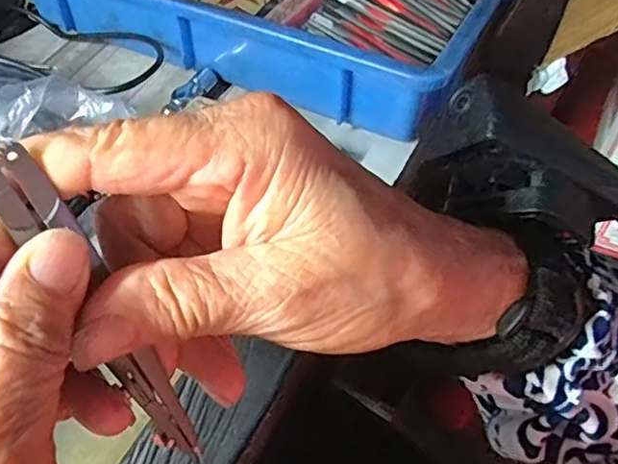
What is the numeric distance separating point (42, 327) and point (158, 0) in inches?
15.41

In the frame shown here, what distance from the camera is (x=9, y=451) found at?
0.10 m

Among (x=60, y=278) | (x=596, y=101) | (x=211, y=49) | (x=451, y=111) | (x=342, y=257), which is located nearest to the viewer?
(x=60, y=278)

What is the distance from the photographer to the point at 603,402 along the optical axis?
22.9 cm

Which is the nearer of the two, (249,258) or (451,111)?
(249,258)

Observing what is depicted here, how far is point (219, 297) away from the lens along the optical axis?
145mm

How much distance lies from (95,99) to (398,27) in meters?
0.25

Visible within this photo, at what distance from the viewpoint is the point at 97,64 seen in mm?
521

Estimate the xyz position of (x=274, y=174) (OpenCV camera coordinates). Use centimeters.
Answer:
(-0.9, -1.4, 14.5)

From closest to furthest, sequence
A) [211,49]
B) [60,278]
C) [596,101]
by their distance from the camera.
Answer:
[60,278] < [211,49] < [596,101]

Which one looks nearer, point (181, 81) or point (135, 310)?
point (135, 310)

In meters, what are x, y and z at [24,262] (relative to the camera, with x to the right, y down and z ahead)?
(-0.065, 0.007, 0.127)

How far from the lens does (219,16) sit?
0.43m

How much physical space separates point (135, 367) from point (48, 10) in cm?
50.6

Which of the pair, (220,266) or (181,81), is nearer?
(220,266)

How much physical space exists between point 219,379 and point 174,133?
0.258ft

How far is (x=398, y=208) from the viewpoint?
16.3 cm

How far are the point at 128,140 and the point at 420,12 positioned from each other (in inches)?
15.85

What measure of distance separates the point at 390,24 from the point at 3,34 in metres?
0.39

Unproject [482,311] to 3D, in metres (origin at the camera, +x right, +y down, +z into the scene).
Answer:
(0.050, 0.023, 0.186)

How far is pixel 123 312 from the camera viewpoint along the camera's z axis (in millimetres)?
138

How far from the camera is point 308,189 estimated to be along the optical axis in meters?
0.15

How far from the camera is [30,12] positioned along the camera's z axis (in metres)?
0.55
